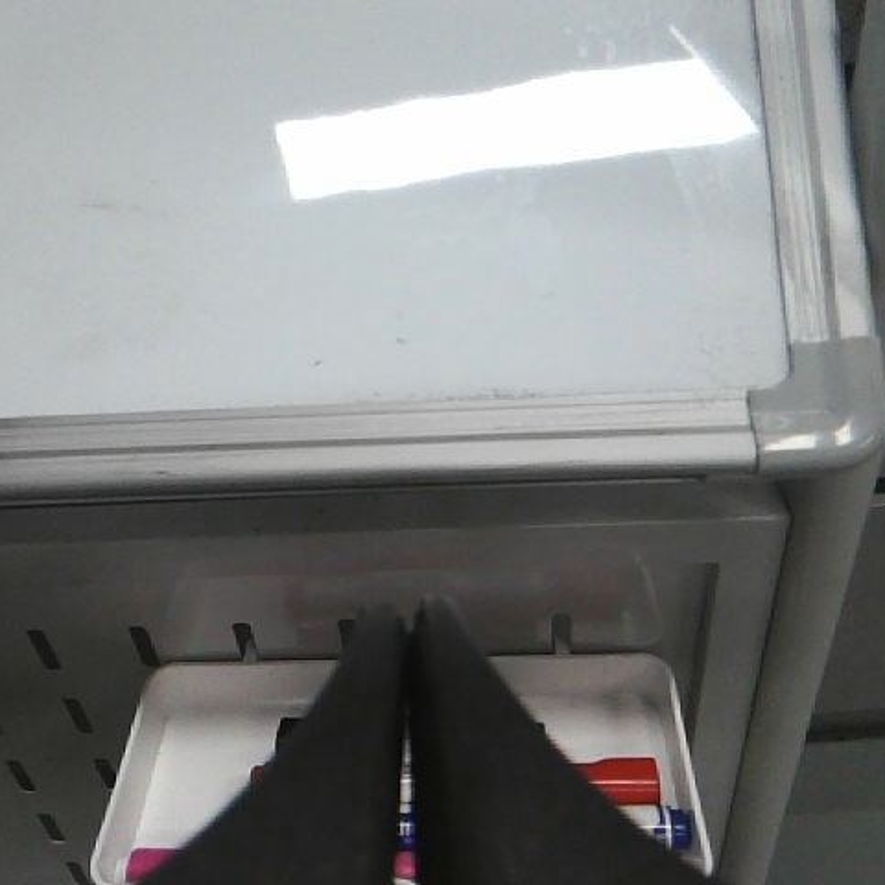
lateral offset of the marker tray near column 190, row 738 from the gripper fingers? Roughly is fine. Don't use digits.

Left: nine centimetres

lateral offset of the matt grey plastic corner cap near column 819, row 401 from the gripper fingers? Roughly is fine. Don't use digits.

Right: ten centimetres

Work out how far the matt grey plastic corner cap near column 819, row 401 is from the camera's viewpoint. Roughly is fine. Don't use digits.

Twenty-three centimetres

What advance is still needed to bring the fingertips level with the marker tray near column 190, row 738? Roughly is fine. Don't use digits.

Nineteen centimetres

